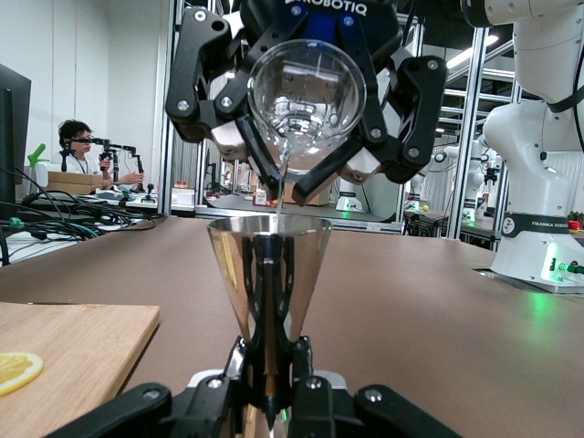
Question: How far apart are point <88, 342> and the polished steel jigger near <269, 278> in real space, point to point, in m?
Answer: 0.267

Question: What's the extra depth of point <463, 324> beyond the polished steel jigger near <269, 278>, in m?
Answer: 0.365

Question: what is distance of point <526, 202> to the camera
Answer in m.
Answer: 0.745

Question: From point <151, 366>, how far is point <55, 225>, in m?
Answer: 0.689

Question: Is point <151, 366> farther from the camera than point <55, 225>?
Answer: no

